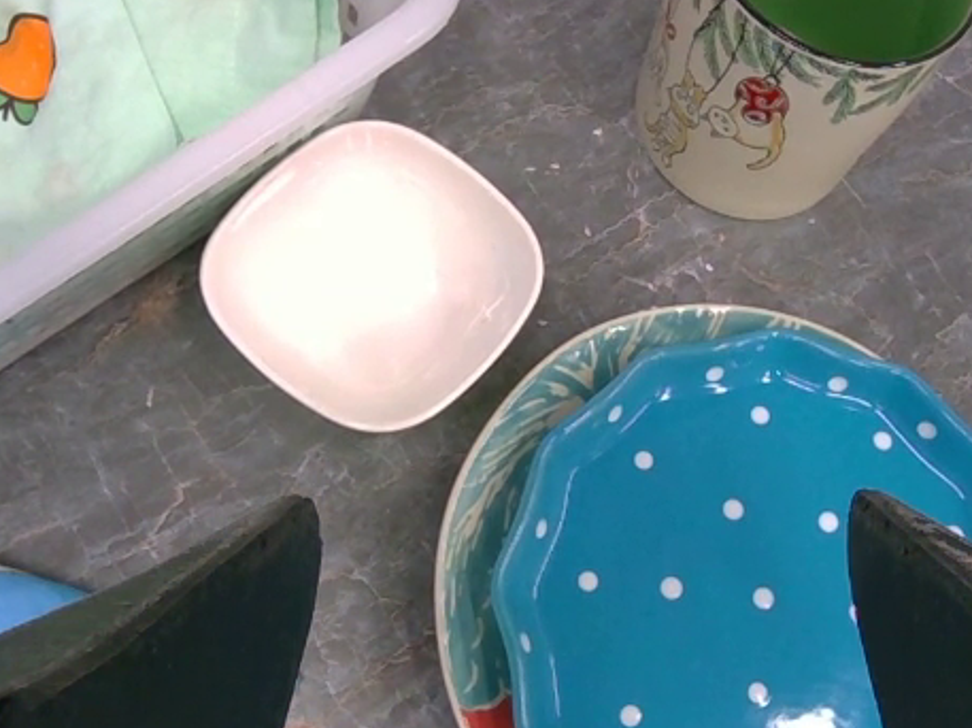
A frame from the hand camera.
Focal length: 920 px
* **tool tip to the small square white bowl near (373, 260) (centimetres):** 22.1
* **the blue white-dotted plate near (698, 726) distance (gripper tips) (centimetres):** 18.7
